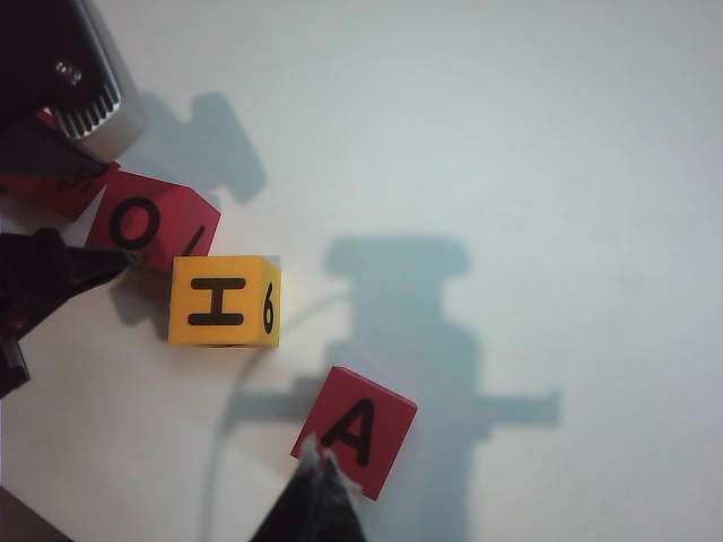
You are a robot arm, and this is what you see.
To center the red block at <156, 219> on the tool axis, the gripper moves 4.6 in to the left and 1.9 in down.
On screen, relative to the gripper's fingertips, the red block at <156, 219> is higher.
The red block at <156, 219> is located 9.5 in from the end effector's fingertips.
